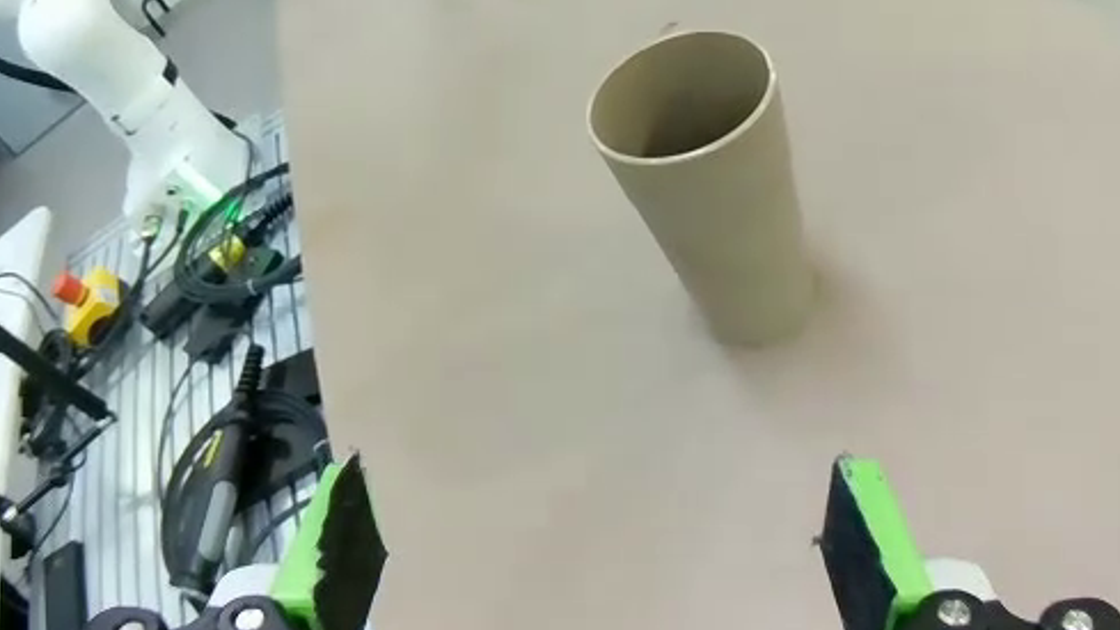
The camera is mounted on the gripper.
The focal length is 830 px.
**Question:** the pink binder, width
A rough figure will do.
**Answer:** I don't see any pink binder in this image.

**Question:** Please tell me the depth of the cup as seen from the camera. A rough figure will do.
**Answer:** Approx. 34 cm

